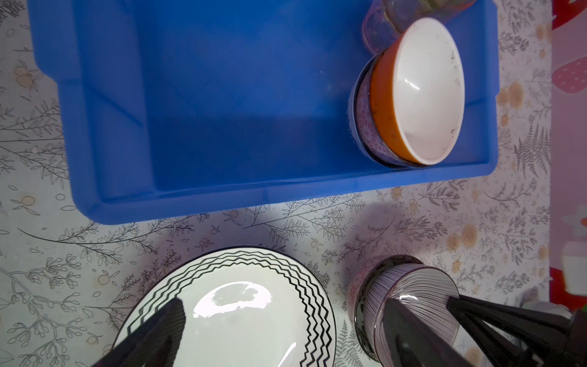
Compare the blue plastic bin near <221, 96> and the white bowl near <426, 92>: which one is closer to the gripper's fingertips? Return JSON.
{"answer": "blue plastic bin"}
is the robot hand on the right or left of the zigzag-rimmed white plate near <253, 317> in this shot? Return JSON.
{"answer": "right"}
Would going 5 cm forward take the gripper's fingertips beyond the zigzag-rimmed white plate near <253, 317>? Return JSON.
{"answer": false}
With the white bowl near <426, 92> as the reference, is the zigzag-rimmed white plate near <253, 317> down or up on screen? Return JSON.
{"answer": "down"}
